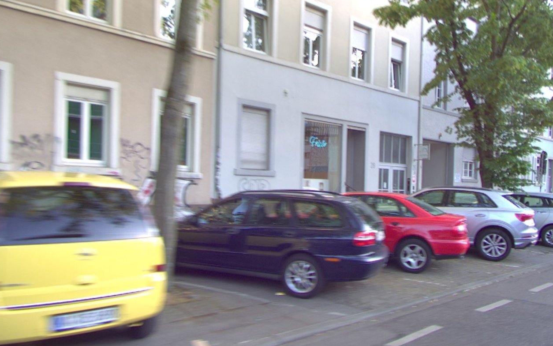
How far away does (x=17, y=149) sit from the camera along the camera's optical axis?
8.77 m

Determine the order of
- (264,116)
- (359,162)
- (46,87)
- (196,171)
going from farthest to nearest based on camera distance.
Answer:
(359,162) > (264,116) > (196,171) > (46,87)

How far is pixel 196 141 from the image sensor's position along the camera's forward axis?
11455mm

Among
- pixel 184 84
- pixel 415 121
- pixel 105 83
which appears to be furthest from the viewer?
pixel 415 121

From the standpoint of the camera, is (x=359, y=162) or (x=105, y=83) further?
(x=359, y=162)

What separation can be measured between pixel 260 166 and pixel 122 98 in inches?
177

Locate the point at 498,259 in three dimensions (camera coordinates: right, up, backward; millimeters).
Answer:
(4958, -1865, -9743)

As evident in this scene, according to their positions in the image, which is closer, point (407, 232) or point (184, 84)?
point (184, 84)

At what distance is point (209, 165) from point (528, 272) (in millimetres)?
7723

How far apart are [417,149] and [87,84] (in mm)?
13108

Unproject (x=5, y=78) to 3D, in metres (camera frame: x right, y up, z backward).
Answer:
(-5.34, 1.79, -8.63)

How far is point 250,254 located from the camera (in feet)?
21.3

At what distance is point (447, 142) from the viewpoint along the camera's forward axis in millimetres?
20847

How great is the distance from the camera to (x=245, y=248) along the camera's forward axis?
21.3 feet

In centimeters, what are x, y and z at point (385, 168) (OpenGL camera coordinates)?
(425, 16, -1718)

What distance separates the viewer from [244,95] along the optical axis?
12523 mm

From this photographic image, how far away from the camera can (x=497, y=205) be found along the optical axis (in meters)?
9.91

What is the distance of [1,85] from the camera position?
860cm

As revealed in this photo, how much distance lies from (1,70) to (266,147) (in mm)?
6935

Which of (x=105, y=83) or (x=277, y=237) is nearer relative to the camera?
(x=277, y=237)

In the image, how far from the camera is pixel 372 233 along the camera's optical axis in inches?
240

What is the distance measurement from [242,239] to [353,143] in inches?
425

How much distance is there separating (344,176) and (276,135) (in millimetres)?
3318
